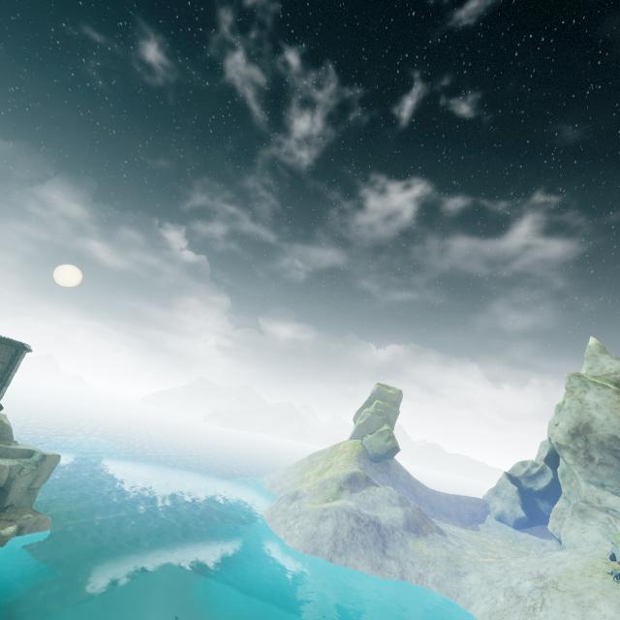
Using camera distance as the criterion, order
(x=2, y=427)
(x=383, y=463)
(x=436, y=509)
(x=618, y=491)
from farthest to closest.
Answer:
(x=383, y=463) > (x=436, y=509) > (x=618, y=491) > (x=2, y=427)

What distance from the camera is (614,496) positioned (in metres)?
33.9

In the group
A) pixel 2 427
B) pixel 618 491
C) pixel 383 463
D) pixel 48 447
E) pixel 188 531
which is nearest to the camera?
pixel 2 427

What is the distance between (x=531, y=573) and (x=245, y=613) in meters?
26.7

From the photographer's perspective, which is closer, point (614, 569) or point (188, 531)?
point (614, 569)

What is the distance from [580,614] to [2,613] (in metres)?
43.4

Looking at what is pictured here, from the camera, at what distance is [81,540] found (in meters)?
45.1

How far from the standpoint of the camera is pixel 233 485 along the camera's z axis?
223 ft

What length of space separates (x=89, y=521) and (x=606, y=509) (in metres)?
69.4

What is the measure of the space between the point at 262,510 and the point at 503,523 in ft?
134

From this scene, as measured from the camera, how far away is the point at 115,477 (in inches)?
2741

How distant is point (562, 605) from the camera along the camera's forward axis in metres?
24.9

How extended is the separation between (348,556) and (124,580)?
25.0m

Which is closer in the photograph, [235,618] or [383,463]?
[235,618]

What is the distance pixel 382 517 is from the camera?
39.9m

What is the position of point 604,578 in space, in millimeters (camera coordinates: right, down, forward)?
(24503, 22330, 25750)

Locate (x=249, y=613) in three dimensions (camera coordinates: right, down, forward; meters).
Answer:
(-5.52, 27.71, 28.28)

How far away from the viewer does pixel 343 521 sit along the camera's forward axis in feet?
123

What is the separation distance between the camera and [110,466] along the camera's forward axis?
73.2 metres

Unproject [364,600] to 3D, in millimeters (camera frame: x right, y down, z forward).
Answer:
(5120, 27142, 29000)

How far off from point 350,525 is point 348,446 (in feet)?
89.4

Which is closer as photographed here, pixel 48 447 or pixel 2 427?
pixel 2 427

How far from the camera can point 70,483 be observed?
66.0 meters
